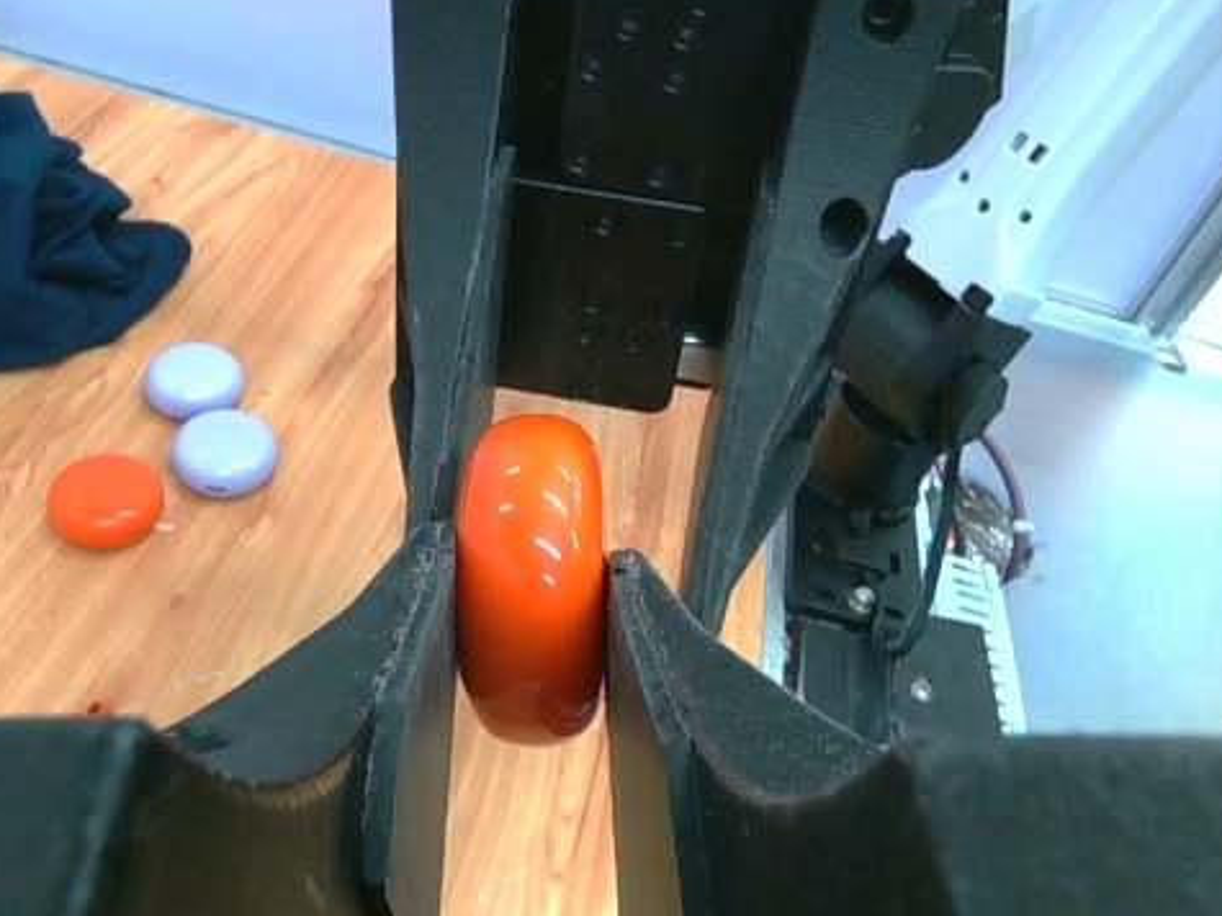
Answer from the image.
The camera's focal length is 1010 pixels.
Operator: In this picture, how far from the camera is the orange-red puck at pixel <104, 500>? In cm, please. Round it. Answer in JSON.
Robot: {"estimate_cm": 45}
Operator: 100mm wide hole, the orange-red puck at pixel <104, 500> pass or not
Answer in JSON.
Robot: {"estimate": true}
